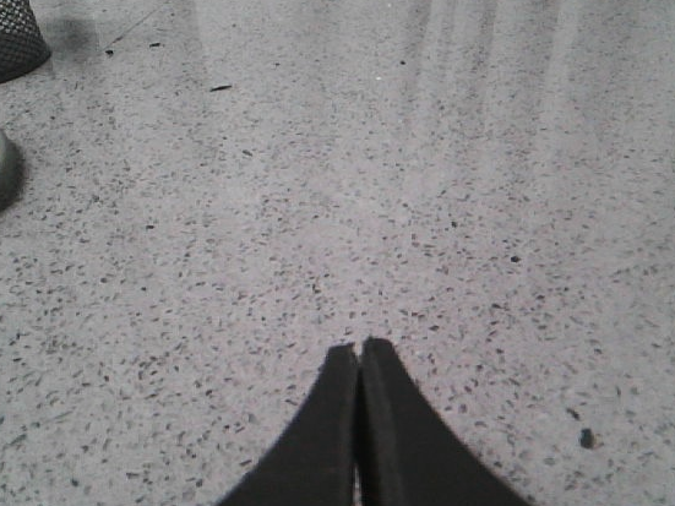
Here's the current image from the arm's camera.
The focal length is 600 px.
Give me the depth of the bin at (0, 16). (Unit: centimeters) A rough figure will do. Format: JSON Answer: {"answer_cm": 32}
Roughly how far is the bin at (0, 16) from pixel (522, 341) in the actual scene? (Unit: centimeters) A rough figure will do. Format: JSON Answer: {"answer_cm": 31}
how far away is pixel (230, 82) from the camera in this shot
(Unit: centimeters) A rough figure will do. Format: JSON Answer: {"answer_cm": 32}
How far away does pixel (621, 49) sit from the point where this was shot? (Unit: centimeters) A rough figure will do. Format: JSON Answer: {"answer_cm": 34}
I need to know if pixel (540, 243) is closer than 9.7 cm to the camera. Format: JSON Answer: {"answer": false}
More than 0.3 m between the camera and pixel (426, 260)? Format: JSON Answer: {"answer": false}
